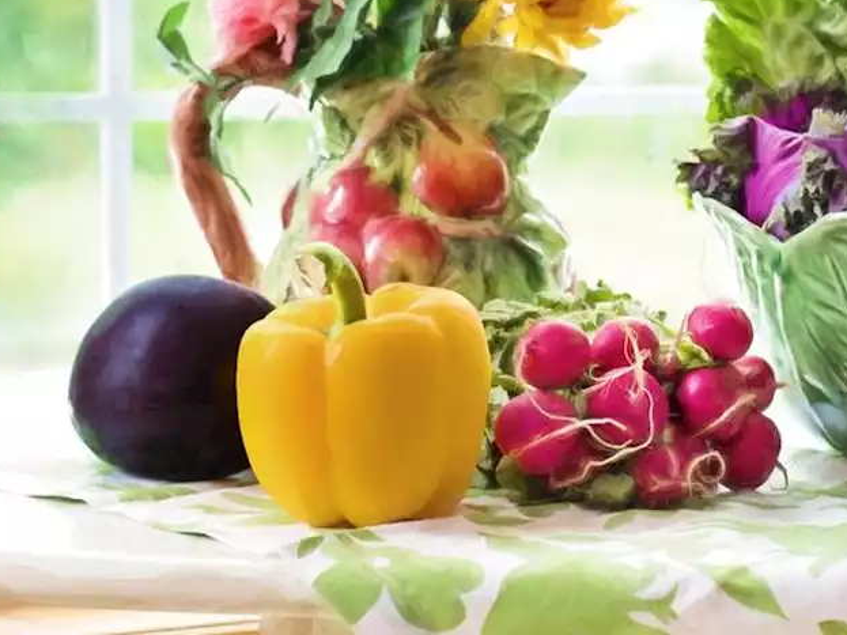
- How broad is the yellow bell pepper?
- approximately 9.4 cm
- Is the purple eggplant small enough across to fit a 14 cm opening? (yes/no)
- yes
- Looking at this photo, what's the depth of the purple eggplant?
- approximately 97.7 cm
